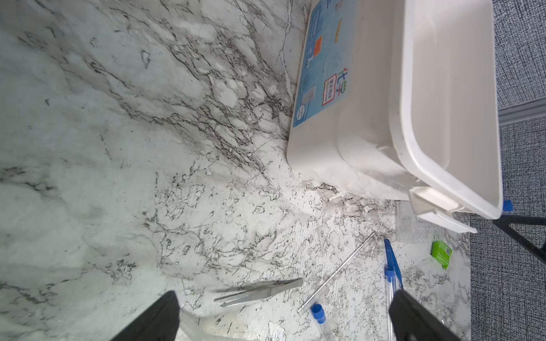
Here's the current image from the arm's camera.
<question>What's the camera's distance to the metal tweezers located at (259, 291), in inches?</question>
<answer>9.8</answer>
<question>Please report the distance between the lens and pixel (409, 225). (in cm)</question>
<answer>44.7</answer>
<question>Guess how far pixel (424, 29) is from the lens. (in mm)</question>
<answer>358</answer>
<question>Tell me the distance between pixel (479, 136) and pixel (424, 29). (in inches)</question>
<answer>7.7</answer>
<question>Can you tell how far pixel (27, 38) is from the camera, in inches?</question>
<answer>7.1</answer>
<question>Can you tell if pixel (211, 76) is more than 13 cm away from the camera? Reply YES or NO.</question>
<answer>YES</answer>
